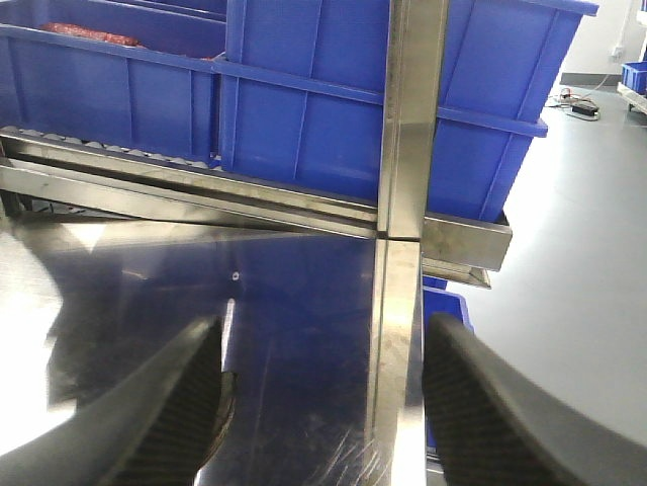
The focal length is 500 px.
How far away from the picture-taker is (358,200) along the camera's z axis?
74.5 cm

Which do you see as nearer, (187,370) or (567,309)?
(187,370)

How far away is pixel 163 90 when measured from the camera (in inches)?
31.01

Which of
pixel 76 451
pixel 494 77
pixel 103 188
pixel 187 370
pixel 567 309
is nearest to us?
pixel 76 451

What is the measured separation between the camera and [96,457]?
0.06m

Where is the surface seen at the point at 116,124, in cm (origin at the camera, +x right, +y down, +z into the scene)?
(-33.9, -17.1, 83.3)

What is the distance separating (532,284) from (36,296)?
186.0 centimetres

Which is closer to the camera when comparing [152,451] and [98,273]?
[152,451]

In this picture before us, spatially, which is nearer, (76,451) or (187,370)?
(76,451)

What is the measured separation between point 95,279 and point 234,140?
29.5cm

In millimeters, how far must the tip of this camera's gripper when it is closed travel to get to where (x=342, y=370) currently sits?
362

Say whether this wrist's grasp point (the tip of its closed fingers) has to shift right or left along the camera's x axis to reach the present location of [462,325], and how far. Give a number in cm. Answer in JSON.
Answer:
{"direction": "right", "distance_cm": 3.1}

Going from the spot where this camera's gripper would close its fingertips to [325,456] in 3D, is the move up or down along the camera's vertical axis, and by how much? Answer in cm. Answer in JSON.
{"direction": "down", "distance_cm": 14.6}

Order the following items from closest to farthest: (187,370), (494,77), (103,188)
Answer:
(187,370) → (494,77) → (103,188)

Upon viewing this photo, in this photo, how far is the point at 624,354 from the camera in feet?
5.44

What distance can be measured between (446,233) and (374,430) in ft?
1.28

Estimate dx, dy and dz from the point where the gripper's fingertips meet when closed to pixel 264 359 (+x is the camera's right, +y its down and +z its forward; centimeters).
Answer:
(-5.5, 9.7, 35.9)

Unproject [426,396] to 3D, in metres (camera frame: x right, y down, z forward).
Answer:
(0.024, 0.039, 0.116)

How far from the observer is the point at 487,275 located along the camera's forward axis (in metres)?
0.79

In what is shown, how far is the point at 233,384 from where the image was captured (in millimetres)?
447

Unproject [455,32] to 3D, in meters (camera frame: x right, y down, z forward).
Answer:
(0.170, -0.249, 0.643)

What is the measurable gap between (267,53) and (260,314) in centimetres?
37.3

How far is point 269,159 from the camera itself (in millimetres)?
777

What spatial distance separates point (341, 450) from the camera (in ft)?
1.29

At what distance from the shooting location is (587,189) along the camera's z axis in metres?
2.81

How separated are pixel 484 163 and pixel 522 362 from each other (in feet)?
3.68

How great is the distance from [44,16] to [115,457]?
3.928ft
